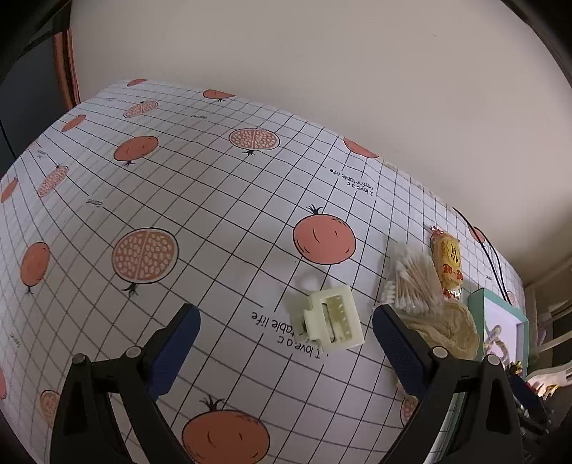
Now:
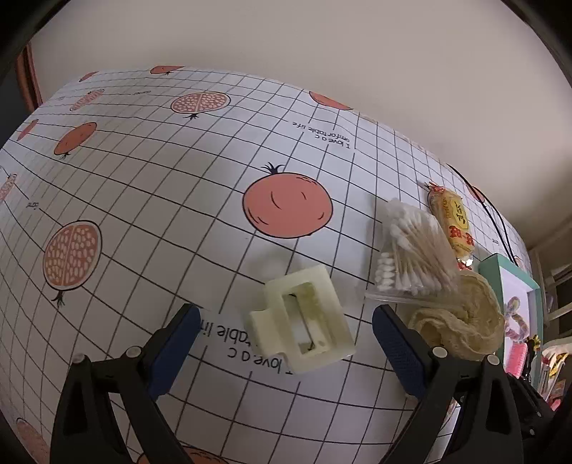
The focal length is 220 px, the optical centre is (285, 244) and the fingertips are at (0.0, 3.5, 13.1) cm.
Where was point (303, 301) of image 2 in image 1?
[330, 309]
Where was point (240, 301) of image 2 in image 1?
[289, 305]
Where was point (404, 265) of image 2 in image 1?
[402, 290]
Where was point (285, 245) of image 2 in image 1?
[321, 269]
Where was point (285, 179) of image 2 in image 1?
[324, 219]
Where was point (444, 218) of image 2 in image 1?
[440, 257]
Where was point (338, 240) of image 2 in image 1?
[358, 269]
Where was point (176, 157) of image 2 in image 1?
[240, 190]
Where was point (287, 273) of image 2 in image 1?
[322, 289]
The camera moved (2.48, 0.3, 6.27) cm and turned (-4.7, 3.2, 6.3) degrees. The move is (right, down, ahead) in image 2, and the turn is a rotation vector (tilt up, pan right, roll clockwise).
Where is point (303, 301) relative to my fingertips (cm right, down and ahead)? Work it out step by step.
Same point in image 1: (330, 309)
Lens distortion: too large to triangulate
Depth ≈ 11.8 cm
Right of the camera = (x - centre x) * depth / focal length = (303 - 285) * 11.8 / 220 = 1.0 cm
Down from the camera = (y - centre y) * depth / focal length = (301 - 244) * 11.8 / 220 = 3.1 cm
Offset = (right, down, depth) - fingertips = (1.0, 3.1, 11.8) - (0.0, 3.5, 13.1) = (1.0, -0.4, -1.3) cm
Between the fingers? yes
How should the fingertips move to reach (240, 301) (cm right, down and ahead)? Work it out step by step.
Same point in image 1: (289, 305)
Lens distortion: small
With the camera's turn undone = (289, 305) rotated by (4.7, -3.2, -6.3) degrees = (282, 286)
Shift in x = 282 - 240 = 42 px
Pixels from centre = 282 - 285 = -3 px
Depth = (focal length * move right - pixels from centre * move ahead) / shift = (220 * 2.48 - (-3) * 6.27) / 42 = (545.6 - (-18.81)) / 42 = 564.41 / 42 = 13.4 cm
Right of the camera ≈ -2.9 cm
Down from the camera ≈ 3.7 cm
Offset = (right, down, depth) - fingertips = (-2.9, 3.7, 13.4) - (0.0, 3.5, 13.1) = (-2.9, 0.2, 0.3) cm
Between the fingers? maybe
